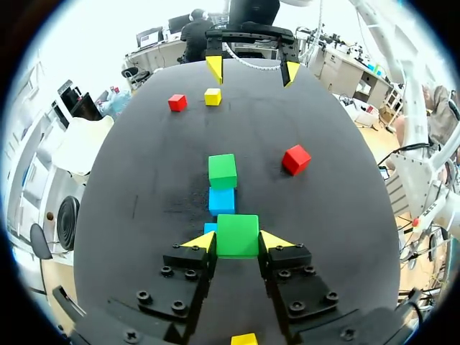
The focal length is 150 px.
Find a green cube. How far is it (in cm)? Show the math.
Pixel: (238, 236)
Opposite edges: (216, 236), (258, 236)
Span in the image = 258 − 216 = 42 px
Actual span ≈ 2.9 cm
Distance from the camera = focal length × actual span / span in the image = 150 × 2.9 / 42 = 10.4 cm
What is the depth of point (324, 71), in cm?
137.0
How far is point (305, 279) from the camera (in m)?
0.055
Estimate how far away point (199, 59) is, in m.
1.340
